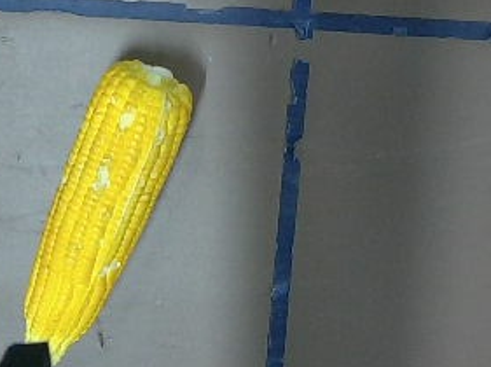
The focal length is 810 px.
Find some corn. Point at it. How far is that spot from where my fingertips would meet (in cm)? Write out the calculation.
Where the fingertips would meet: at (293, 358), depth: about 16.0 cm
Corn: at (138, 116), depth: about 39.6 cm
Ahead = object depth - fingertip depth = 39.6 - 16.0 = 23.6 cm
Right of the fingertips: about -5.7 cm
Down from the fingertips: about -3.4 cm
Total distance = sqrt(ahead^2 + right^2 + down^2) = sqrt(23.6^2 + (-5.7)^2 + (-3.4)^2) = 24.5 cm
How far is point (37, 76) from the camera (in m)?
0.440
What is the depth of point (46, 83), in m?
0.441
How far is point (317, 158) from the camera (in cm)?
45.0
